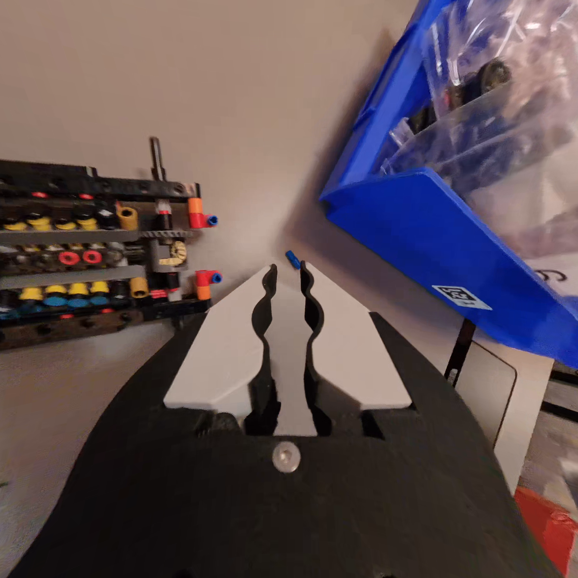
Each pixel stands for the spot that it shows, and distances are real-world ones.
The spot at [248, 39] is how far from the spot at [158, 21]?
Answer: I get 2.3 inches.
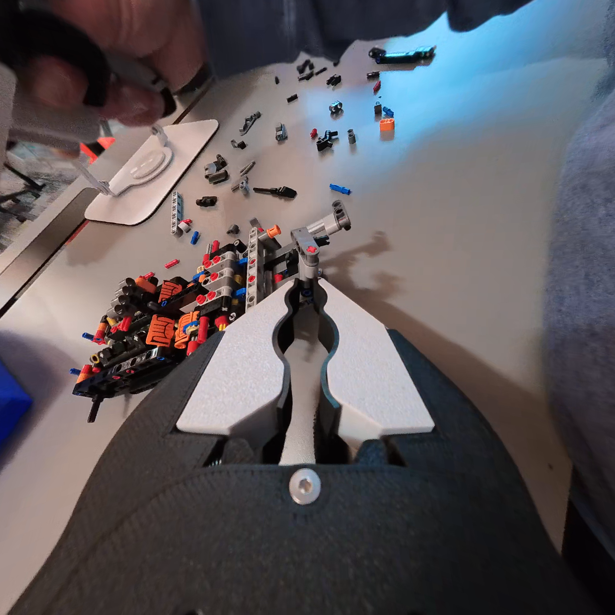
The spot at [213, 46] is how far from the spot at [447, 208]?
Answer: I get 8.6 inches.
